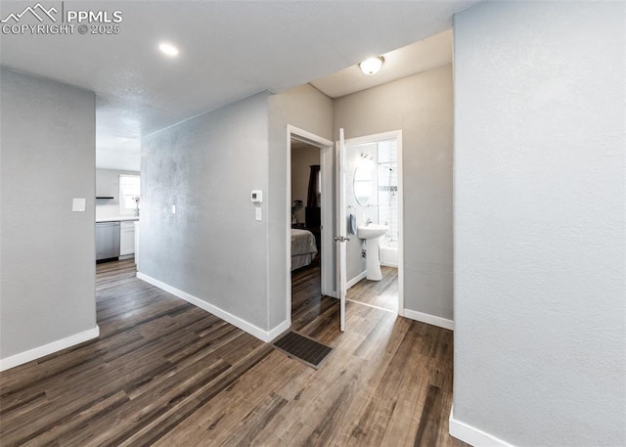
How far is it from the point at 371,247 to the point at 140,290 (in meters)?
3.57

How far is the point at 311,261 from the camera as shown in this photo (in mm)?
5250

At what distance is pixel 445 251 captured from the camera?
8.30 feet

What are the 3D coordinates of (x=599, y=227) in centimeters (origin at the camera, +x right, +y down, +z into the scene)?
(121, 2, 105)

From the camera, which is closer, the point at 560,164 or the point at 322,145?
the point at 560,164

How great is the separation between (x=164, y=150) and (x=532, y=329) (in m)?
4.30

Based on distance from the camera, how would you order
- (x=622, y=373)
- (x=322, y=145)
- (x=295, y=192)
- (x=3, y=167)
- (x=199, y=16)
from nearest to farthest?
(x=622, y=373) → (x=199, y=16) → (x=3, y=167) → (x=322, y=145) → (x=295, y=192)

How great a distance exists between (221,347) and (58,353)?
4.63 feet

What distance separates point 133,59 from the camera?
72.9 inches

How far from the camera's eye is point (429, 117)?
255 centimetres

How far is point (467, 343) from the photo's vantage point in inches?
53.1

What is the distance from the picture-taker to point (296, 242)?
4.61m

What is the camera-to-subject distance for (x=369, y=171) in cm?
434

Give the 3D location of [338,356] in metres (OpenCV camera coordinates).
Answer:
(0.22, 1.15, 2.14)

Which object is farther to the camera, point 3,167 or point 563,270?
point 3,167

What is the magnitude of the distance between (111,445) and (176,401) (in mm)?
358

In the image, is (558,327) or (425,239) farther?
(425,239)

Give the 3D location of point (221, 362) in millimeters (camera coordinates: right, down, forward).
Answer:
(-769, 1168, 2086)

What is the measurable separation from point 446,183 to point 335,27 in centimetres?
175

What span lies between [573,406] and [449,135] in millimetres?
2168

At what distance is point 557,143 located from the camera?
3.66 ft

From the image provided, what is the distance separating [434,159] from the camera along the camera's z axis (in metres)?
2.55

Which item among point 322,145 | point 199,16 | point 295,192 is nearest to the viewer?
point 199,16
